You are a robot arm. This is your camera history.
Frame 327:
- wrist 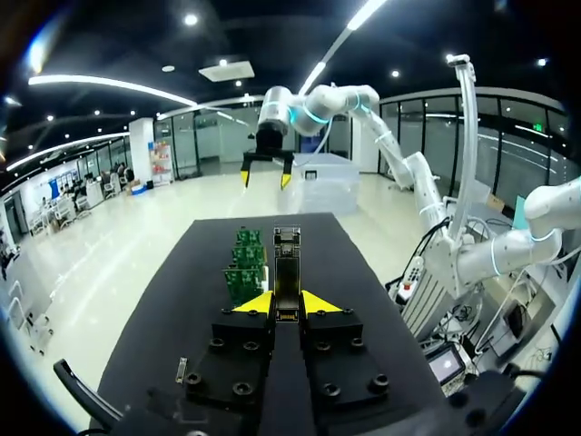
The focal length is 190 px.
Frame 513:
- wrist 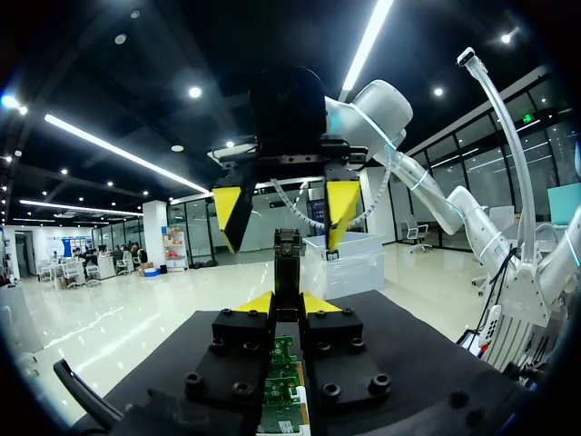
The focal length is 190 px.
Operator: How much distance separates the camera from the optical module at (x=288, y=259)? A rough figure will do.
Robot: approximately 0.1 m
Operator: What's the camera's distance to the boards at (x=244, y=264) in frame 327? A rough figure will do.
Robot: approximately 0.4 m
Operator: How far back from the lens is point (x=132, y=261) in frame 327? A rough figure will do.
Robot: approximately 1.7 m
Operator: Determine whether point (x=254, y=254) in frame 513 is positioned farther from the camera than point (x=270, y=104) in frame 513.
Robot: yes
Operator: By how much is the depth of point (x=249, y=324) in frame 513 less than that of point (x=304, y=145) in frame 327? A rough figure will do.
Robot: 4.8 m
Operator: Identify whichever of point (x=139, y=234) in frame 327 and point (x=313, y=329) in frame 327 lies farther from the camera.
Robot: point (x=139, y=234) in frame 327
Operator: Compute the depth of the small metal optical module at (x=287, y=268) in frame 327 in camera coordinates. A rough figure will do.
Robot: approximately 0.1 m
